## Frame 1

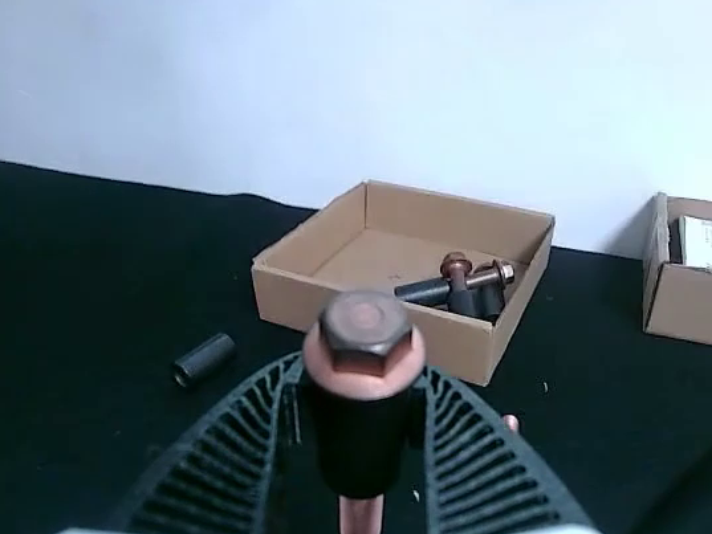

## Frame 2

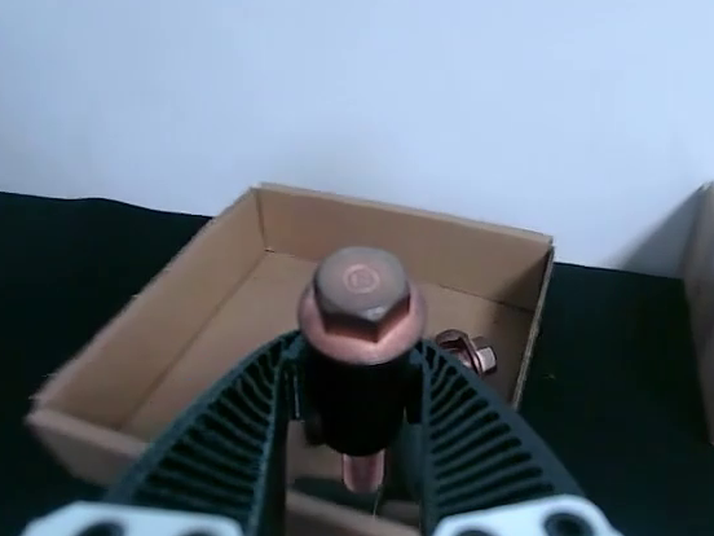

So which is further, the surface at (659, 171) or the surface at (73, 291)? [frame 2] The surface at (73, 291).
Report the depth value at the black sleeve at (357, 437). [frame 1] 115 mm.
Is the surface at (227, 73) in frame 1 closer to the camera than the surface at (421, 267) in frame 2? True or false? False.
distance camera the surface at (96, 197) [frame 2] 393 mm.
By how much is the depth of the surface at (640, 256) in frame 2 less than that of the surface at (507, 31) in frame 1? 119 mm.
